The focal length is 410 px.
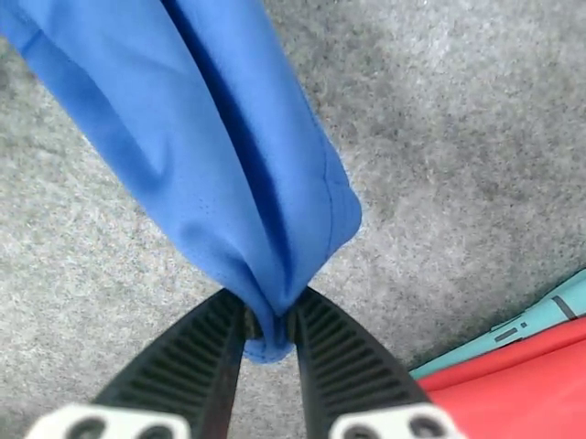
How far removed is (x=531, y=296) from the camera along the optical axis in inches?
8.77

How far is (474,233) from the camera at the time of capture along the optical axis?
0.209m

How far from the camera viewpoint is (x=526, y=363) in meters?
0.198

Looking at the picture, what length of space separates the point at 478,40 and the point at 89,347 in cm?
24.6

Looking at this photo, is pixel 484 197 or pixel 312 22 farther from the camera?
pixel 484 197

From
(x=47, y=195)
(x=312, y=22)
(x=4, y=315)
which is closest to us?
(x=312, y=22)

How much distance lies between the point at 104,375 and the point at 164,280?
0.072 metres

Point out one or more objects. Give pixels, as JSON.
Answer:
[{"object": "blue shirt", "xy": [229, 183]}]

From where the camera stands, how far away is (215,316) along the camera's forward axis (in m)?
0.108

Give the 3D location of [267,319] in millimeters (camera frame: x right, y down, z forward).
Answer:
(-10, 29, 120)

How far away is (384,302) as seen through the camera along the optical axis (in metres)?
0.222

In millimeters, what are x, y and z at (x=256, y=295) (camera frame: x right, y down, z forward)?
(-13, 22, 118)

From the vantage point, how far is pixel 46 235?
0.203m

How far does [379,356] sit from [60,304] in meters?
0.188

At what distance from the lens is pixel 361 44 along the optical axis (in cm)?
17.7

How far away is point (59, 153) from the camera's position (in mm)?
189

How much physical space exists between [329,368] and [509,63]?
0.521 feet

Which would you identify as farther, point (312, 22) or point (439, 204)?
point (439, 204)
